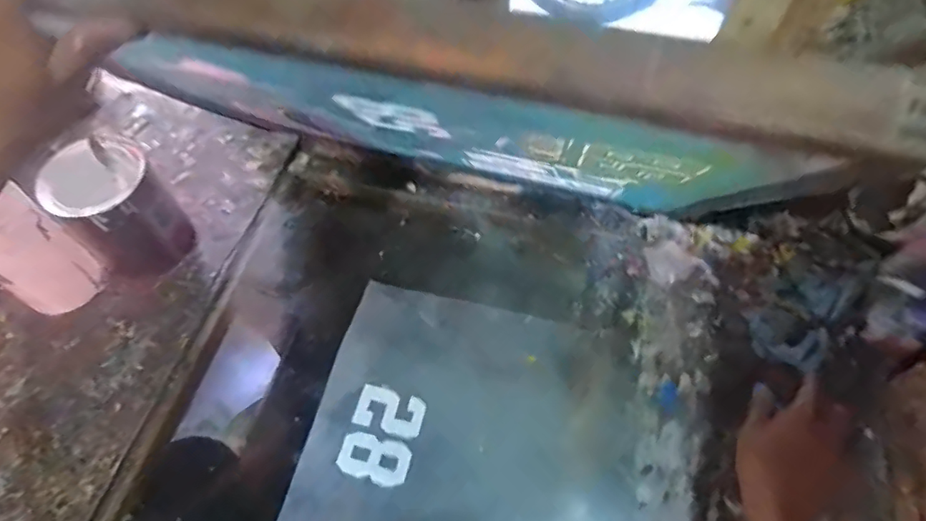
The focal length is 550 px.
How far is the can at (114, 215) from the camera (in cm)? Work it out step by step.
Opposite edges: (59, 149), (180, 261)
True size ≈ 19.6 cm
Size in the image = √((180 − 59)² + (261 − 149)²) = 165 px
Distance from the camera = focal length × true size ÷ size in the image = 550 × 19.6 ÷ 165 = 65.3 cm
